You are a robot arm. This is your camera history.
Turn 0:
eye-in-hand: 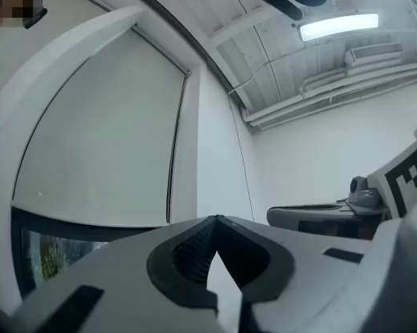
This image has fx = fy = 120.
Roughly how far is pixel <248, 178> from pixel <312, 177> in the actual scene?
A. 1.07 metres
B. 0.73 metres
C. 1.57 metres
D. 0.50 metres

A

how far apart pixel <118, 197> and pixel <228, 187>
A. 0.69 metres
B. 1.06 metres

A

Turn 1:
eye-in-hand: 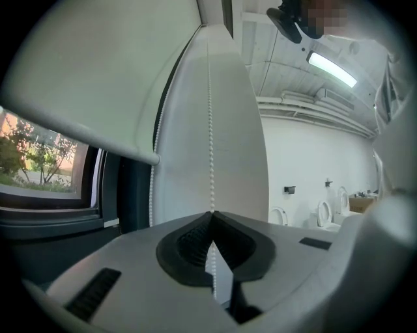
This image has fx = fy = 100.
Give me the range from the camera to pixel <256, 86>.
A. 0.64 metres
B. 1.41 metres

B

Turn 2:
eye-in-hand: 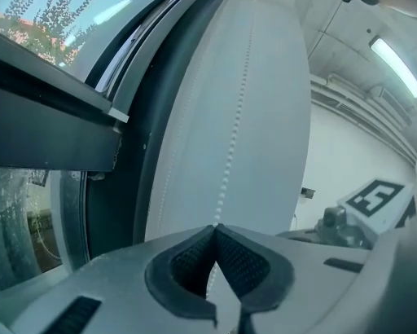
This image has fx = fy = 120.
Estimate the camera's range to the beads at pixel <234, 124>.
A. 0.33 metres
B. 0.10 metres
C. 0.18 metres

C

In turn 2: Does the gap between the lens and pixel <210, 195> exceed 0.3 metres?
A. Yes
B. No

B

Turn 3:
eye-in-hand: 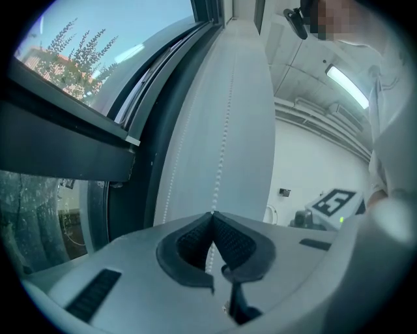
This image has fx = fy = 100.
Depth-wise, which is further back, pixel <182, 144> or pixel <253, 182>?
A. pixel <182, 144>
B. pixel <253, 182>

A

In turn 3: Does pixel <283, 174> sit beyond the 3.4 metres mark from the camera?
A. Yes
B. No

B

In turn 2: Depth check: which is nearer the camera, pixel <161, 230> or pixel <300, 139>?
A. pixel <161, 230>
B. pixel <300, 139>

B

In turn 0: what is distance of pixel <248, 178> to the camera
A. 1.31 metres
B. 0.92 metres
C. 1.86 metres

A

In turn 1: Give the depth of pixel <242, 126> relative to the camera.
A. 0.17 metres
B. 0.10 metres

A

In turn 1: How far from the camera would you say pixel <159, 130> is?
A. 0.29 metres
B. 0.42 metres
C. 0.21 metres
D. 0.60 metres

C

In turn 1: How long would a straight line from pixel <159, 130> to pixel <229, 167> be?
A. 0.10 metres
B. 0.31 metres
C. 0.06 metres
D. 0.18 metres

D

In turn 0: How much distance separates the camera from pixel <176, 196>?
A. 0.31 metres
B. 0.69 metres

B

